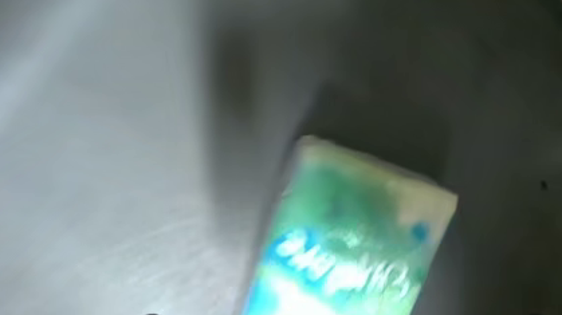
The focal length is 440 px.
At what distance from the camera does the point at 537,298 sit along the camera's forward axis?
0.159 metres

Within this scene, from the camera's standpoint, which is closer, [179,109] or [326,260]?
[326,260]

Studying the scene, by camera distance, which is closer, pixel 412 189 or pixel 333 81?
pixel 412 189

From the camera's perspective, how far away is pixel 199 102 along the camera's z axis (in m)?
0.151

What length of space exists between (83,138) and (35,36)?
0.033 meters

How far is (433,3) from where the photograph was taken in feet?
0.482

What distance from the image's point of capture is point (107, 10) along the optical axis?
0.147 meters

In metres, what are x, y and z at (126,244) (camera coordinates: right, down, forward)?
(-0.053, 0.030, 0.157)

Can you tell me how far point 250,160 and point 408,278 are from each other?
66mm

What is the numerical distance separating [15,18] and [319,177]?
3.93 inches

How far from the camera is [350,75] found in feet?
0.490

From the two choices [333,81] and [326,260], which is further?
[333,81]

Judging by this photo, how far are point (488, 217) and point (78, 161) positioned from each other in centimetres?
14.6

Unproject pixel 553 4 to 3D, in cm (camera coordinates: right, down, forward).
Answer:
(9.3, -5.3, 14.1)

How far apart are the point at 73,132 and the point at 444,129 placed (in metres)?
0.126

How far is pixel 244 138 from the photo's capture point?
15.2 cm

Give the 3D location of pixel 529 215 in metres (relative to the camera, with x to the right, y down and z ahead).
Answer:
(0.095, 0.022, 0.155)

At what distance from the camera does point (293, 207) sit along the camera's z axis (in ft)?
0.411

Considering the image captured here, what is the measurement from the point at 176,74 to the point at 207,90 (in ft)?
0.036

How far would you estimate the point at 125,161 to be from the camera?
0.503ft

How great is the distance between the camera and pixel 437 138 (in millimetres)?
152
